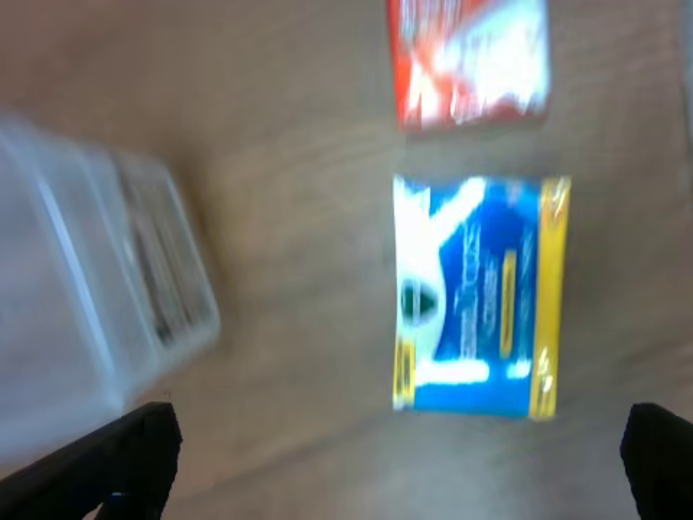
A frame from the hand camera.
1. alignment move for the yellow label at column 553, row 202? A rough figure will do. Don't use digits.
Seventy-one millimetres to the right, six millimetres up
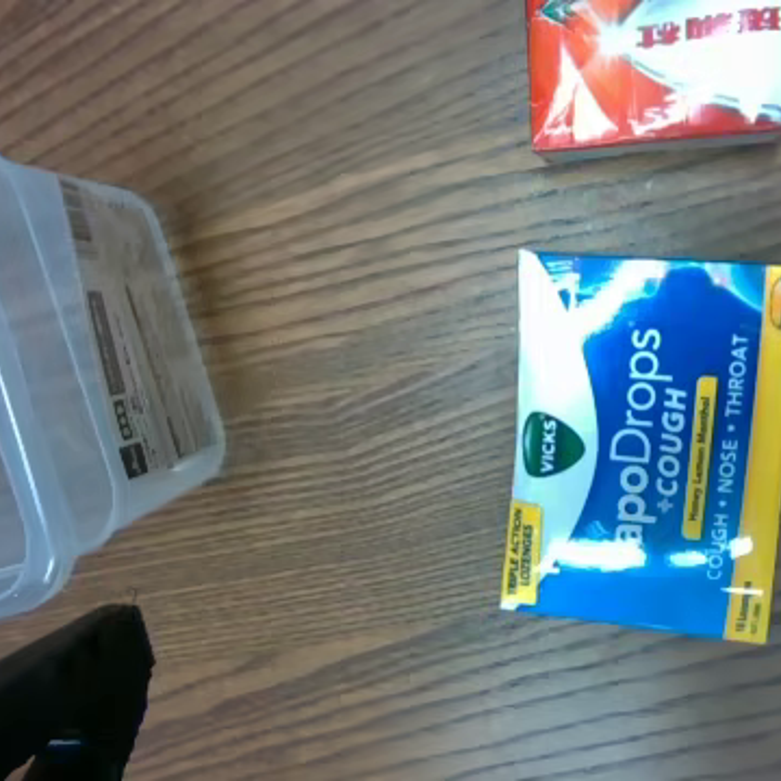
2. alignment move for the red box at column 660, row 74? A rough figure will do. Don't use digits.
Fifty-one millimetres to the right, sixty-nine millimetres up
